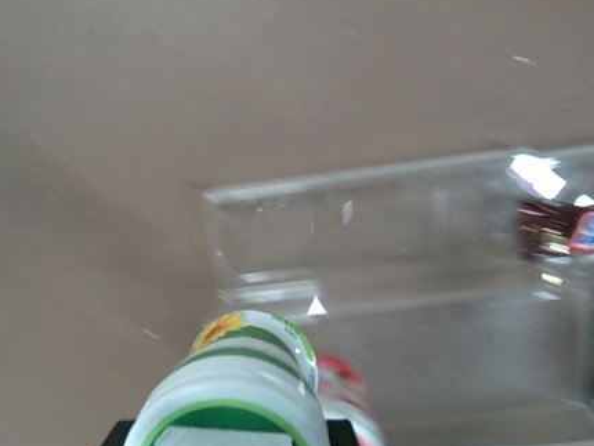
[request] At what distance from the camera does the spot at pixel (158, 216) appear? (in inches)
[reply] 16.2
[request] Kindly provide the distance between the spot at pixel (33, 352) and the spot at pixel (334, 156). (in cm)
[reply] 29.4
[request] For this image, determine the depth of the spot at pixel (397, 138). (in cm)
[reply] 40.5
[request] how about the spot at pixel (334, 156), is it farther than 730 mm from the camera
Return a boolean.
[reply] False
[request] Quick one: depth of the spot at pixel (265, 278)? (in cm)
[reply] 41.6
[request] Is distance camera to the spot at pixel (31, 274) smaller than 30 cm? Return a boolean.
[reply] False
